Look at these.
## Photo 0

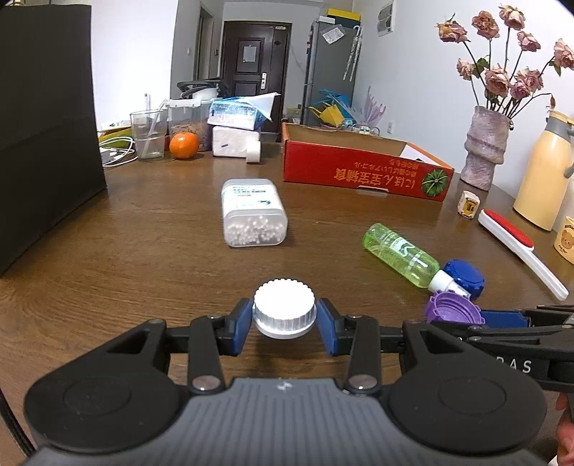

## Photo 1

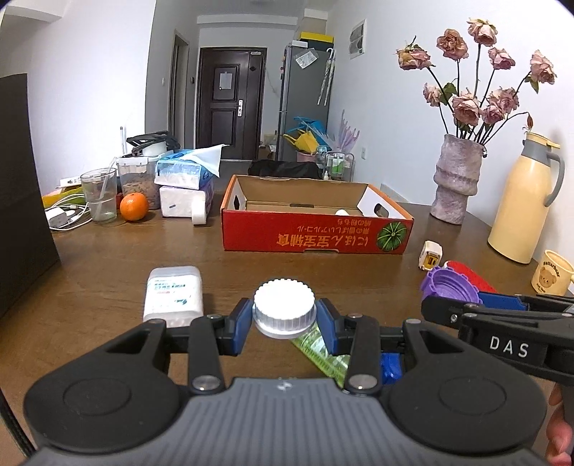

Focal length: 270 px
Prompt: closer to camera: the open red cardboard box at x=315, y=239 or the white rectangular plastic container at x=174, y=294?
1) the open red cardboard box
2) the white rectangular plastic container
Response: 2

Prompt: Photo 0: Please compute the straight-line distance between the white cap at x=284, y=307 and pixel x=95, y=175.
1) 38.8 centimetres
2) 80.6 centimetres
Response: 1

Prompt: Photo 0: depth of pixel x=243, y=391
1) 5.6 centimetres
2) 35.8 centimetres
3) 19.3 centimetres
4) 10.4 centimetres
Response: 1

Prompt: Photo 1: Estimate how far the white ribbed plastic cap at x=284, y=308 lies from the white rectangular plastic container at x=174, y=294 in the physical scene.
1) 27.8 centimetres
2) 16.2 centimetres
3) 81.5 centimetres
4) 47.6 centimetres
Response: 2

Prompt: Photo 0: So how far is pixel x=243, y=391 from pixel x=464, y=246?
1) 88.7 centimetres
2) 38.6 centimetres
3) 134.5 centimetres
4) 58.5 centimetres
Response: 2

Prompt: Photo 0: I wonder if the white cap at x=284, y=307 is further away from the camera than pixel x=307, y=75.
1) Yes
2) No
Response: 2

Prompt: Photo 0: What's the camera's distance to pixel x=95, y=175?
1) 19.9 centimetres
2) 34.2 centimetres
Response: 2

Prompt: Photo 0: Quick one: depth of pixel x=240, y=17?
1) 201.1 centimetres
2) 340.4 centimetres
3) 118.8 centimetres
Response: 2

